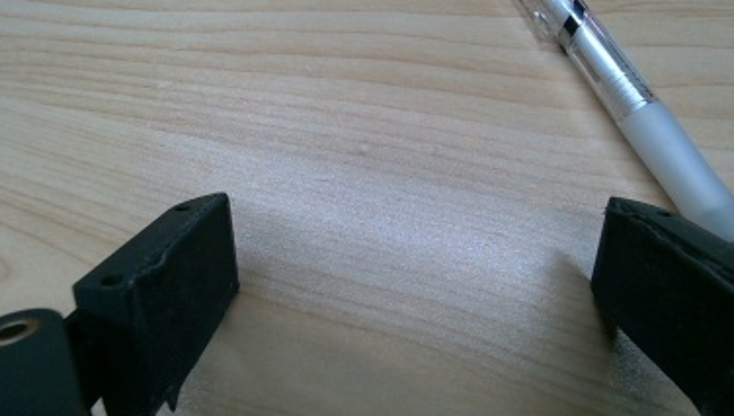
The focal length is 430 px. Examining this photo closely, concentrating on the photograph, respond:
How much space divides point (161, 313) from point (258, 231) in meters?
0.043

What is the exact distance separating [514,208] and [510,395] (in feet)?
0.147

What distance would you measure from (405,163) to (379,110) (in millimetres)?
19

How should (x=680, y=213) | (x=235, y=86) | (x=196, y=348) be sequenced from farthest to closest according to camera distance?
(x=235, y=86) → (x=680, y=213) → (x=196, y=348)

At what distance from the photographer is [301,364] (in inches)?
3.67

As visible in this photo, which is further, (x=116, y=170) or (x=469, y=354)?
(x=116, y=170)

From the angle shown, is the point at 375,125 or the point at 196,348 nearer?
the point at 196,348

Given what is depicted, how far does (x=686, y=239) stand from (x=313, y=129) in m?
0.089

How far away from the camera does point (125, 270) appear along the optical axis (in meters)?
0.062

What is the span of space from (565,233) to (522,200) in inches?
0.52

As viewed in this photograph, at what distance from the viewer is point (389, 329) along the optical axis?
0.096 m

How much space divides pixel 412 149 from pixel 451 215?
0.022 m

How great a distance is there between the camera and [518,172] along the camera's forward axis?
0.113 meters

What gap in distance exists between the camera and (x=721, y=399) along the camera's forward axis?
0.060 meters

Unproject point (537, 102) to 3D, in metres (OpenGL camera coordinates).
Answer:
(0.050, 0.031, -0.123)

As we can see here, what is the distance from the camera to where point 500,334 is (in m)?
0.095

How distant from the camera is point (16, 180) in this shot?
114 millimetres

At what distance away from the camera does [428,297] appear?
9.9 cm

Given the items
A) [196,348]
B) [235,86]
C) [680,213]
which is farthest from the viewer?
[235,86]

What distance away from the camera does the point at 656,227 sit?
0.072 meters

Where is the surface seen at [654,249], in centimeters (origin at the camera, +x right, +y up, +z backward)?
(4.9, -0.7, -7.1)

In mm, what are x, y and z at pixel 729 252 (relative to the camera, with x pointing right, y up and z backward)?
(57, -7, -65)

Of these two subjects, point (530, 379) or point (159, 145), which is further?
point (159, 145)
